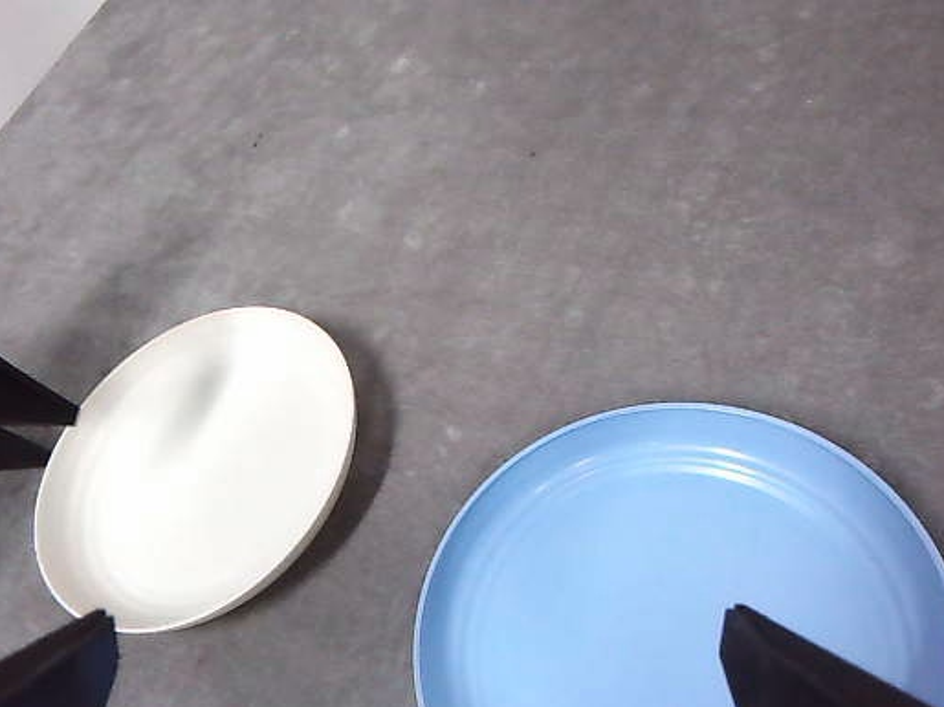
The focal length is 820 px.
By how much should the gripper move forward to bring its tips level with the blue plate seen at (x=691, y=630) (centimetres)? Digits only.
17.5
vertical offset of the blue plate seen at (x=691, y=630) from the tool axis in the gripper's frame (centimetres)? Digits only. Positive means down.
11.9
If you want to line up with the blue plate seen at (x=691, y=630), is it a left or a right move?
right
